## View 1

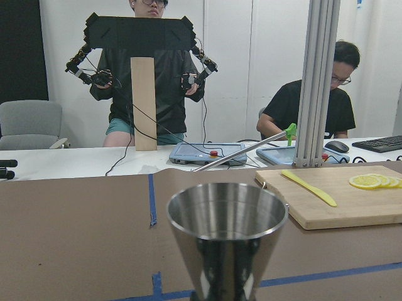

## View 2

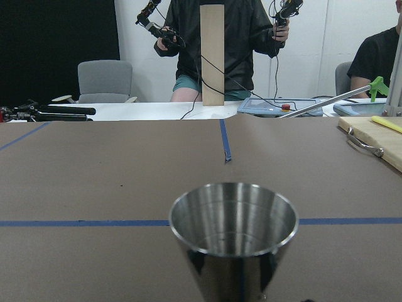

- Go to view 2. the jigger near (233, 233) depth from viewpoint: 14.2 cm
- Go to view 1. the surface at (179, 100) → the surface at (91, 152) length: 61.0 cm
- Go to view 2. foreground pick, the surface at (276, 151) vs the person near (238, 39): the surface at (276, 151)
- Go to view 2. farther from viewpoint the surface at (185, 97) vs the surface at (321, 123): the surface at (185, 97)
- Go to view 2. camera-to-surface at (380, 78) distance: 112.9 cm
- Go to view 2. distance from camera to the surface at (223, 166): 43.3 cm
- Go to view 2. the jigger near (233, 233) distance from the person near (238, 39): 151.4 cm
